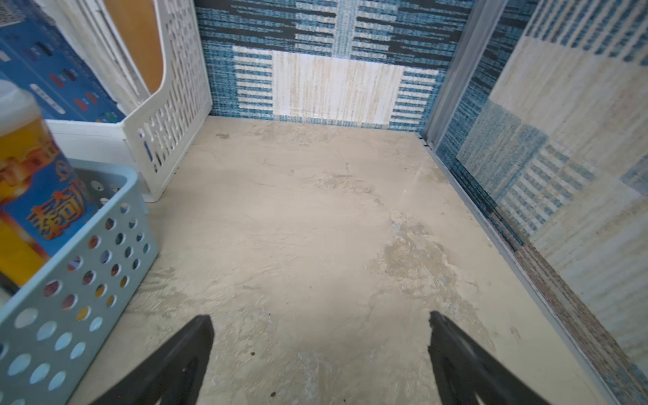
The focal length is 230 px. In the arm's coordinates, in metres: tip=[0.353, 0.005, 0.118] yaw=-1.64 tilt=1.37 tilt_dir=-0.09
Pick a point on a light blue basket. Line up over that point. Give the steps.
Light blue basket: at (52, 338)
Going straight down, the gripper lands at: (305, 402)
Gap right in the image: about -0.149 m
Gap up in the image: about 0.012 m
Image right, in the arm's axes = (cos(yaw), sin(yaw)) = (cos(-1.64), sin(-1.64)) = (-0.069, -0.998)
Image up, in the arm's axes = (-sin(yaw), cos(yaw)) = (0.998, -0.069)
Move = gap right * image right + gap up * image up = -0.149 * (-0.069, -0.998) + 0.012 * (0.998, -0.069) = (0.022, 0.148) m
New position = tip + move = (0.353, 0.005) + (0.022, 0.148) = (0.375, 0.153) m
Length of the move = sqrt(0.022^2 + 0.148^2) = 0.150 m
Already lined up (within 0.02 m)? 0.150 >= 0.02, so no
